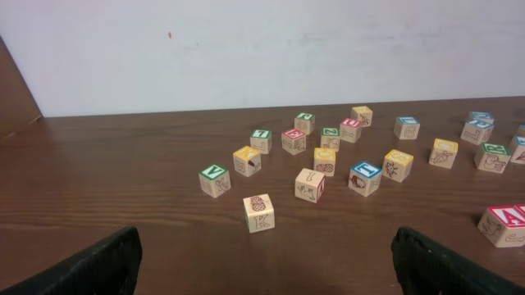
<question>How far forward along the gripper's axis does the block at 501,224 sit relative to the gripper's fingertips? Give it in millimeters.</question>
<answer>I'd say 134 millimeters.</answer>
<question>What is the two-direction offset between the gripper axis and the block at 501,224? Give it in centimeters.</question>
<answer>The alignment correction needed for the block at 501,224 in the gripper's own frame is 23.9 centimeters to the right and 11.4 centimeters down.</answer>
